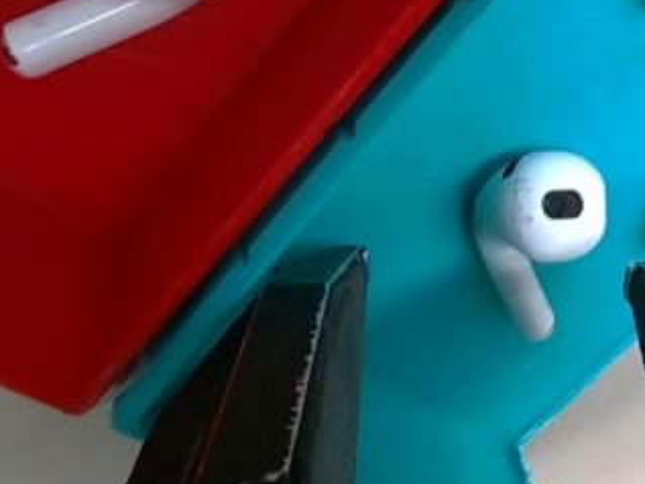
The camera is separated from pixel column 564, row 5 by 3.6 in.
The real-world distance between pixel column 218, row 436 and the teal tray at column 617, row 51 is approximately 2.6 in.
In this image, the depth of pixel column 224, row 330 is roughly 3.4 in.
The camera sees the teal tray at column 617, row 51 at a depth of 3.8 in.
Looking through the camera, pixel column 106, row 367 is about 3.5 in away.
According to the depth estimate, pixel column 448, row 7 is 3.4 in from the camera.
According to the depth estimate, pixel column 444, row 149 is 3.9 in from the camera.
